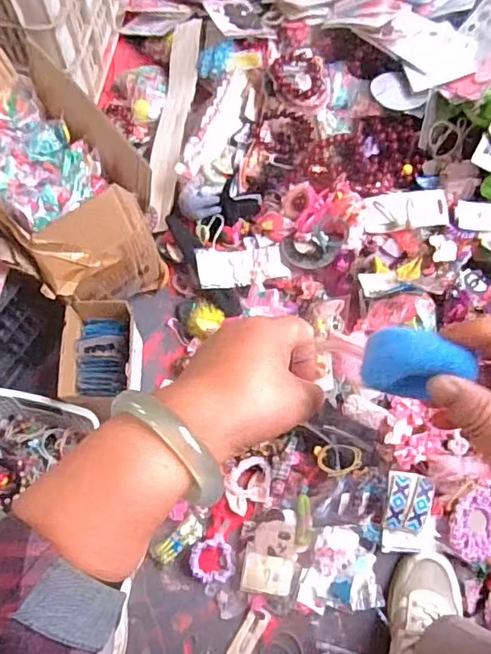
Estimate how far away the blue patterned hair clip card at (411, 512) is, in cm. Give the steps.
Edge pixels: (411, 472), (406, 553)
True size ~ 11.0 cm
Apparent size = sqrt((411 - 406)**2 + (553 - 472)**2) = 81 px
Focal length ~ 540 px
Distance from the camera = focal length * true size / apparent size = 540 * 11.0 / 81 = 73.3 cm
